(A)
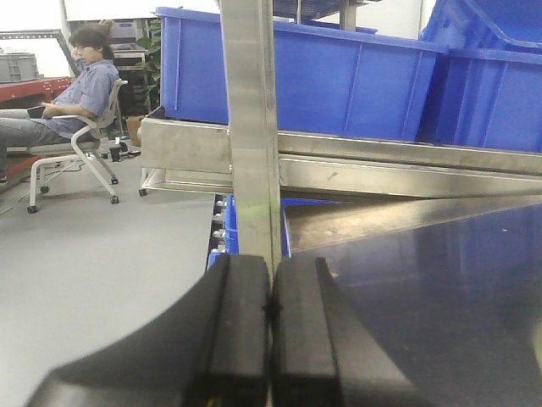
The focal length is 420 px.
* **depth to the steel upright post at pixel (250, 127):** 544 mm
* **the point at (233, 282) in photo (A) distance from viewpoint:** 99 mm
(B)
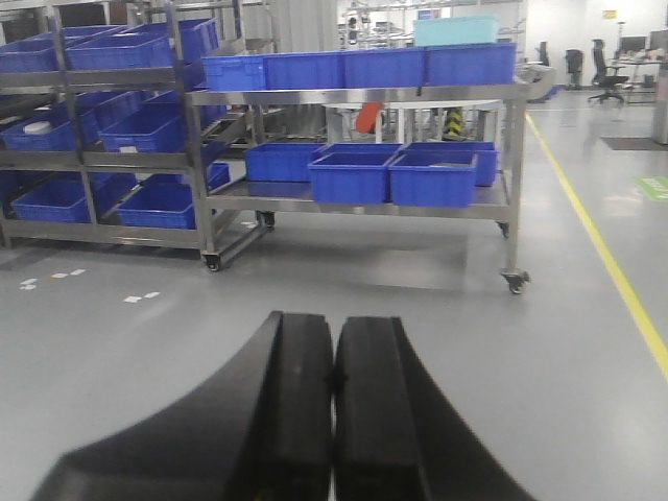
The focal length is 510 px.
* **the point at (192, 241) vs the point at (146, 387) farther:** the point at (192, 241)
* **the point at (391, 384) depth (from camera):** 86 mm
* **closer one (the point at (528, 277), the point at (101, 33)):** the point at (528, 277)
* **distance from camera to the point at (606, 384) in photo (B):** 1571 mm
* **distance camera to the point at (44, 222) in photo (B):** 2777 mm
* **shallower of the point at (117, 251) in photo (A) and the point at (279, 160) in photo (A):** the point at (279, 160) in photo (A)
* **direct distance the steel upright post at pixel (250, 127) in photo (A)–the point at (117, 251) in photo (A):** 1850 mm
